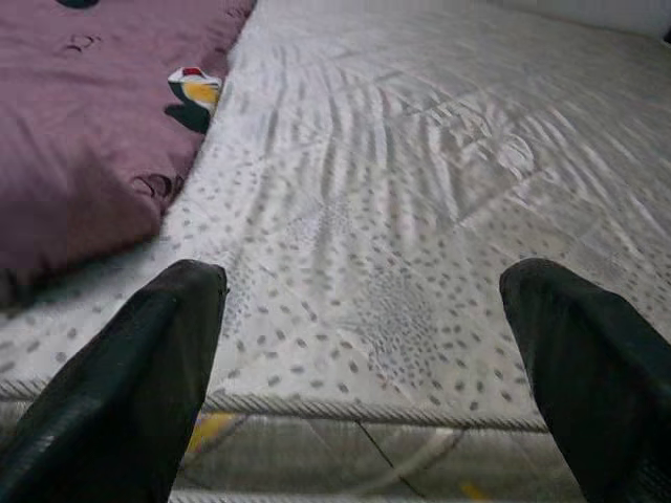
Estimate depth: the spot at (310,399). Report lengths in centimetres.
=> 27.2
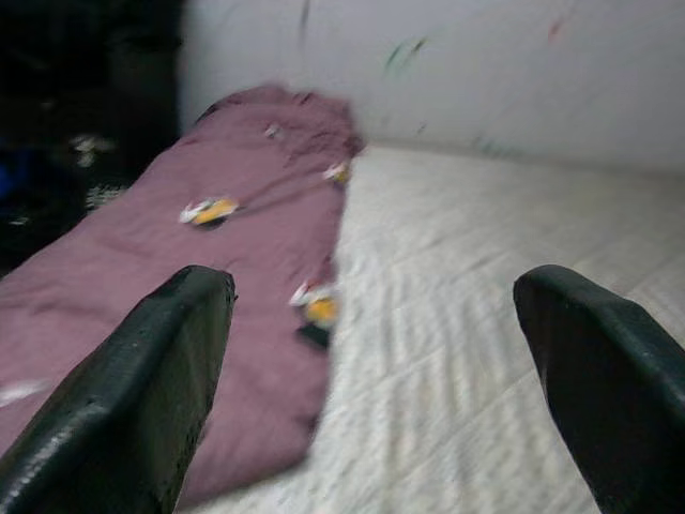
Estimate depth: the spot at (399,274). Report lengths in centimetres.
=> 68.5
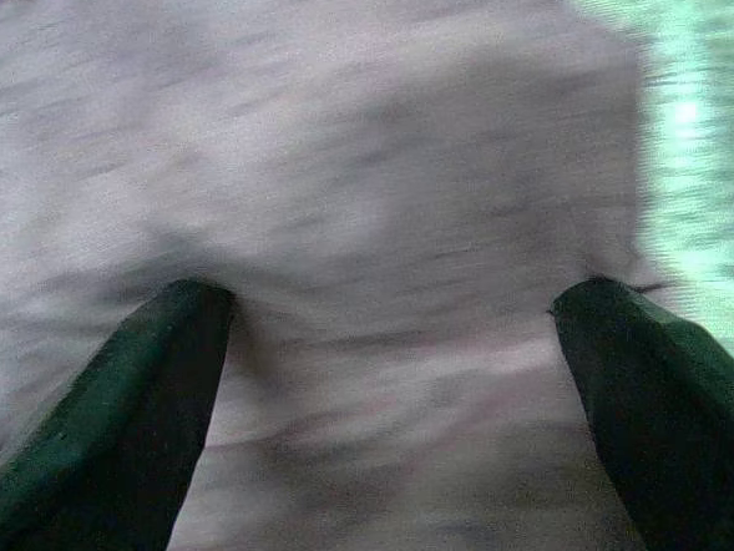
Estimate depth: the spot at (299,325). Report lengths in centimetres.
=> 9.8
